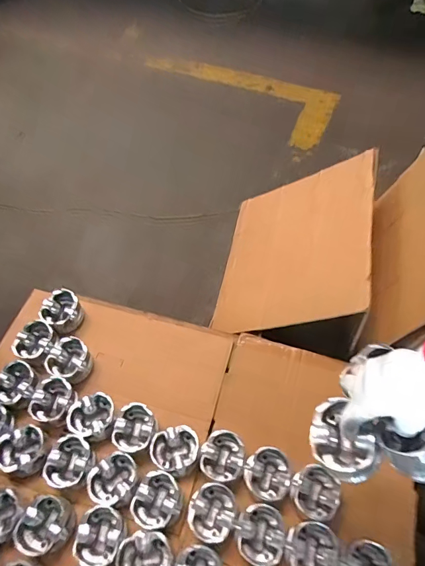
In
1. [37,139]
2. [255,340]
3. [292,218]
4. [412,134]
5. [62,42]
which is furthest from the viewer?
[37,139]

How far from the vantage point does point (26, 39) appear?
1.644 m

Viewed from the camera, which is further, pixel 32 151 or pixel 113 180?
pixel 113 180

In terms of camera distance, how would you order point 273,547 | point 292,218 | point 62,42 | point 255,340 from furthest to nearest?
point 62,42, point 292,218, point 255,340, point 273,547

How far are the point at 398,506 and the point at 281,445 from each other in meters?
0.220

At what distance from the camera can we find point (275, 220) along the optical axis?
3.466 feet

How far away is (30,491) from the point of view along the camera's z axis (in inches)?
27.82

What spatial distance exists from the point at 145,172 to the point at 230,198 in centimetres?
48.8

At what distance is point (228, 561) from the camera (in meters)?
0.660

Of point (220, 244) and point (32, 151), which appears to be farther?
point (32, 151)

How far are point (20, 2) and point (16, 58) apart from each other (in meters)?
0.252

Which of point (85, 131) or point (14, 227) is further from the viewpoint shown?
point (85, 131)

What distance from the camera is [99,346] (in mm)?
853

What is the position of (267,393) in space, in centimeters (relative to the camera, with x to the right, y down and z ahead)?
(11.4, 22.8, 81.3)

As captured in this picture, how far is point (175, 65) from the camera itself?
1616 mm

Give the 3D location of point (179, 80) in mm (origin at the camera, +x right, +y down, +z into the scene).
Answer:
(-140, -868, 1687)

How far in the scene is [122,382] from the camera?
2.700ft

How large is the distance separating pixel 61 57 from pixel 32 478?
1724mm

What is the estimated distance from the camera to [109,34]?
174.4 cm

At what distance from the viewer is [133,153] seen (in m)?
2.098

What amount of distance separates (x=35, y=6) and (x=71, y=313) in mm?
1584

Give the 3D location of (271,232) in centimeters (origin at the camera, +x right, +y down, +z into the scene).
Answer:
(15.6, -13.5, 105.3)

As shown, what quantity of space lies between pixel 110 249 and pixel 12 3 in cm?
133.5
